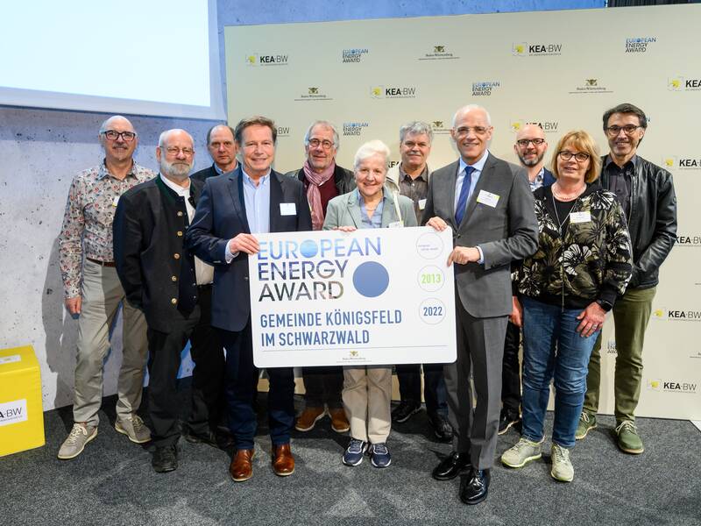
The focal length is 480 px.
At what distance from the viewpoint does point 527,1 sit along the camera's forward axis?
15.2ft

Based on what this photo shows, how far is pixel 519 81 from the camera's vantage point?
3.60 metres

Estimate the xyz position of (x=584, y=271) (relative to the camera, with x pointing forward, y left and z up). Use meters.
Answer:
(2.52, -1.22, -0.04)

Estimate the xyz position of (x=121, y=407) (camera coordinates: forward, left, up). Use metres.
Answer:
(3.29, 1.55, -0.98)

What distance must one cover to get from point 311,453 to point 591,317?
5.93ft

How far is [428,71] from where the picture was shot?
3.69 meters

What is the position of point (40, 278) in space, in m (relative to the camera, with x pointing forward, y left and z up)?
(3.59, 2.29, -0.11)

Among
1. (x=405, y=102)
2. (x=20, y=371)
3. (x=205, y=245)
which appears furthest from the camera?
(x=405, y=102)

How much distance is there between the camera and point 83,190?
120 inches

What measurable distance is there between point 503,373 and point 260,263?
75.1 inches

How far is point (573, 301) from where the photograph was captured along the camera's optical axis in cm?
254

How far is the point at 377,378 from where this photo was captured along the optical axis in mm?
2740

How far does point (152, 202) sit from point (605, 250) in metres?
2.46

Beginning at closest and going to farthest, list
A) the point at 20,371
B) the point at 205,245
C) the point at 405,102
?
1. the point at 205,245
2. the point at 20,371
3. the point at 405,102

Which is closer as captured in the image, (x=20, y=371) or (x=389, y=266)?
(x=389, y=266)

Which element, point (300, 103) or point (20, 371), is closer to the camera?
point (20, 371)

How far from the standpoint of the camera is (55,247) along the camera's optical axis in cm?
362

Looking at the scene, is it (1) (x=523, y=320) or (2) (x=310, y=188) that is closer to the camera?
(1) (x=523, y=320)

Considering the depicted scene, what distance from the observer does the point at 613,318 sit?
10.7ft

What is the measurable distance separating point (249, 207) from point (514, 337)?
1958mm

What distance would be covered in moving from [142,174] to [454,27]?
2477mm

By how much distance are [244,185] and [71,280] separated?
1471 millimetres

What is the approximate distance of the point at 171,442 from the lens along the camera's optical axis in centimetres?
289
